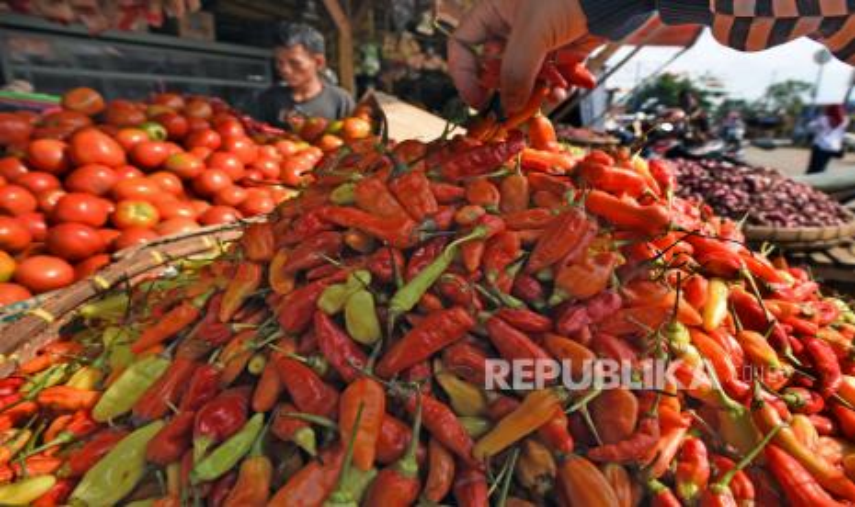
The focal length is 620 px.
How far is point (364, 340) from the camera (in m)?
0.297
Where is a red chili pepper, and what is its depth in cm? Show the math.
Location: (425, 340)
Edges: (377, 371), (467, 313)
Apparent size = sqrt((467 - 377)^2 + (371 - 313)^2) = 107 px
Physical size: about 5.0 cm
Depth = focal length * physical size / apparent size = 620 * 5.0 / 107 = 29.0 cm
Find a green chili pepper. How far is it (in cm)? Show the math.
Location: (429, 276)
Edges: (390, 315), (480, 226)
Apparent size = sqrt((480 - 390)^2 + (315 - 226)^2) = 127 px
Physical size: about 6.0 cm
Depth = focal length * physical size / apparent size = 620 * 6.0 / 127 = 29.3 cm
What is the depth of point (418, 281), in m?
0.297
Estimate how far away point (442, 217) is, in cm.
31.6
